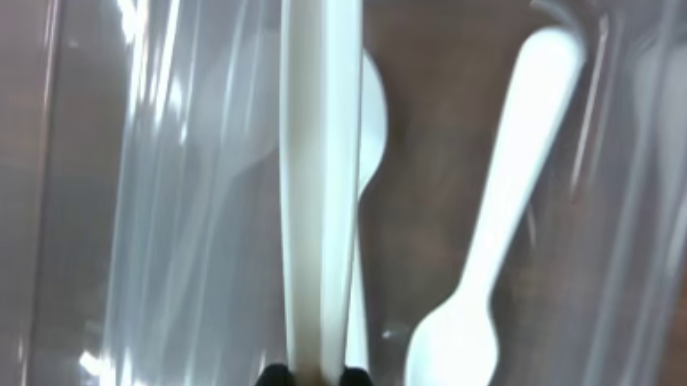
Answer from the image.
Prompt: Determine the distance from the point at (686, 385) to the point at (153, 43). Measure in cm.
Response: Close to 25.8 cm.

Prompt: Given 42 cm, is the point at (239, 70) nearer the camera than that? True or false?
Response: True

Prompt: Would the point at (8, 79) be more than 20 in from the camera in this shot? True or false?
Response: False

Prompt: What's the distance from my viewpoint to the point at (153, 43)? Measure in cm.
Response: The camera is 25.8 cm from the point at (153, 43).

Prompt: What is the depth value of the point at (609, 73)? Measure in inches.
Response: Its depth is about 8.5 in.

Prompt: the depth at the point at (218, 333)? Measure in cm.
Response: Its depth is about 26.3 cm.

